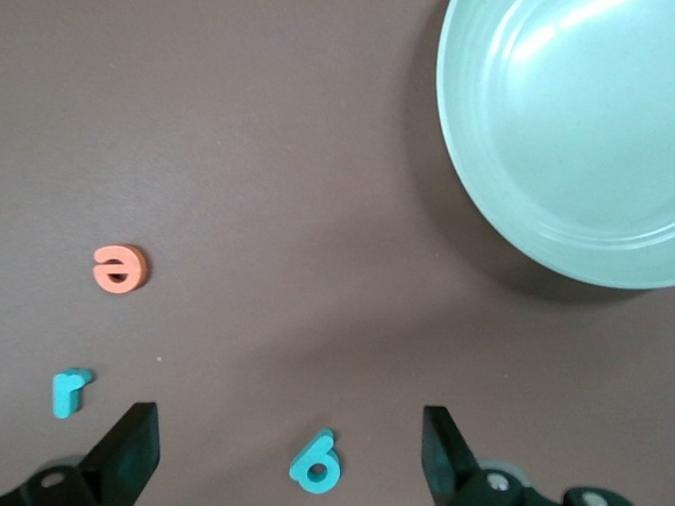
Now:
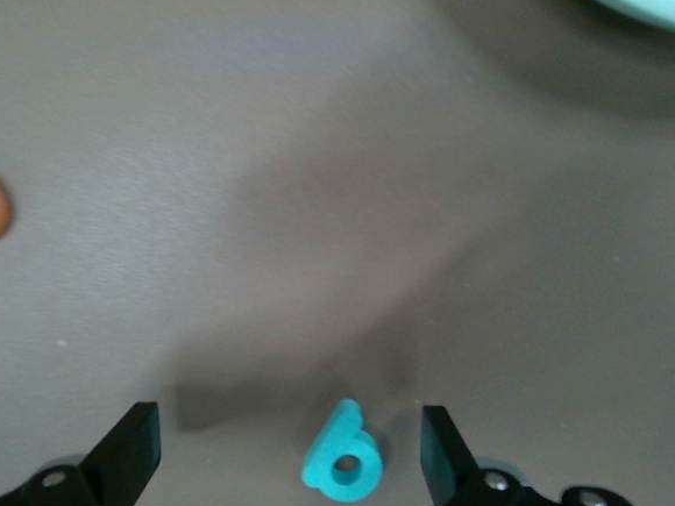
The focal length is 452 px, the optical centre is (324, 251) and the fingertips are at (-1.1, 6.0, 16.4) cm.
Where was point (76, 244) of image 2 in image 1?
[184, 298]
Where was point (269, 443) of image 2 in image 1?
[271, 447]
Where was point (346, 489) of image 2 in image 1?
[315, 484]
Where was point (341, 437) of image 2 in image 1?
[318, 452]
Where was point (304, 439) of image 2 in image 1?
[294, 449]
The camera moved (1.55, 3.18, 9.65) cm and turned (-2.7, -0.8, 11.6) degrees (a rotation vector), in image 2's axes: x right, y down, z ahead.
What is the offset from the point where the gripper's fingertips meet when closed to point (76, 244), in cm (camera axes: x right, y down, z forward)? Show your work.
Match in image 1: (184, 298)
Lens distortion: small
Without the rotation = (184, 298) rotated by (2.7, 0.8, -11.6) degrees = (202, 303)
Parallax in x = 202 - 76 = 126 px
Pixels from centre = 202 - 324 = -122 px
Depth = (focal length * move right - pixels from centre * move ahead) / parallax = (452 * 1.55 - (-122) * 9.65) / 126 = (700.6 - (-1177.3)) / 126 = 1877.9 / 126 = 14.9 cm
Right of the camera = (x - centre x) * depth / focal length = (76 - 324) * 14.9 / 452 = -8.2 cm
Down from the camera = (y - centre y) * depth / focal length = (244 - 251) * 14.9 / 452 = -0.2 cm
Offset = (right, down, depth) - fingertips = (-8.2, -0.2, 14.9) - (-1.1, 6.0, 16.4) = (-7.1, -6.2, -1.5) cm
Between the fingers? no
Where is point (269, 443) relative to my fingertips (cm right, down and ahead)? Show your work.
Match in image 1: (271, 447)
Lens distortion: small
Without the rotation = (271, 447) rotated by (2.7, 0.8, -11.6) degrees = (316, 428)
Parallax in x = 316 - 269 = 47 px
Pixels from centre = 316 - 324 = -8 px
Depth = (focal length * move right - pixels from centre * move ahead) / parallax = (452 * 1.55 - (-8) * 9.65) / 47 = (700.6 - (-77.2)) / 47 = 777.8 / 47 = 16.5 cm
Right of the camera = (x - centre x) * depth / focal length = (269 - 324) * 16.5 / 452 = -2.0 cm
Down from the camera = (y - centre y) * depth / focal length = (443 - 251) * 16.5 / 452 = 7.0 cm
Offset = (right, down, depth) - fingertips = (-2.0, 7.0, 16.5) - (-1.1, 6.0, 16.4) = (-0.9, 1.0, 0.1) cm
Between the fingers? maybe
